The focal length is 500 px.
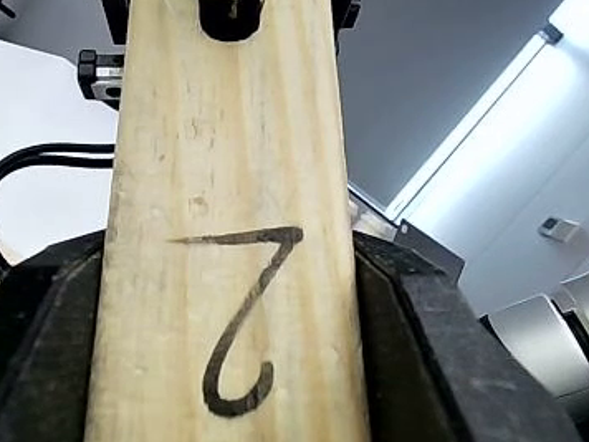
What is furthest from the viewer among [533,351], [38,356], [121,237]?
[533,351]

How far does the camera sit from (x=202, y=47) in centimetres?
9.4

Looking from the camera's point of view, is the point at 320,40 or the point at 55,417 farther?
the point at 320,40

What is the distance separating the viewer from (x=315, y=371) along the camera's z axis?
0.074m

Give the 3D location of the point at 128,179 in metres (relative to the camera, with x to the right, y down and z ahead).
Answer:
(-0.028, -0.007, 0.083)

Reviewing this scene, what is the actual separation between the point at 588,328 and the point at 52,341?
279mm

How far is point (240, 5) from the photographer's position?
0.308 feet

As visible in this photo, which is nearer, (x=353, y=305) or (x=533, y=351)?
(x=353, y=305)

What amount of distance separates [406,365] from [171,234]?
4.0 centimetres

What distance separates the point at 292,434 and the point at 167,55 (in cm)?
6.9

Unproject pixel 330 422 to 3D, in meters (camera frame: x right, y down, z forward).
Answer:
(0.005, 0.028, 0.072)

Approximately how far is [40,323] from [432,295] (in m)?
0.052

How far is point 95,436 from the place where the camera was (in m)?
0.068

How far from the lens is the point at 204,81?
0.298 feet

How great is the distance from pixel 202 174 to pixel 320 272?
2.6 centimetres

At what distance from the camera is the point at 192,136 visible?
0.087 m

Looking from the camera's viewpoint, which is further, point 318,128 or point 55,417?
point 318,128

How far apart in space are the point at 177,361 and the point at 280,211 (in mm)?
29

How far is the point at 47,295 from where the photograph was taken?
65mm

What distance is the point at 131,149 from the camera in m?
0.085

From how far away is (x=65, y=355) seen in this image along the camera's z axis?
0.066m

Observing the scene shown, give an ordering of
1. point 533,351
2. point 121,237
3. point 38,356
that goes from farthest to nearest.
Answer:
1. point 533,351
2. point 121,237
3. point 38,356

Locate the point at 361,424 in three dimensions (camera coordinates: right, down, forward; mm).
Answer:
(9, 28, 73)
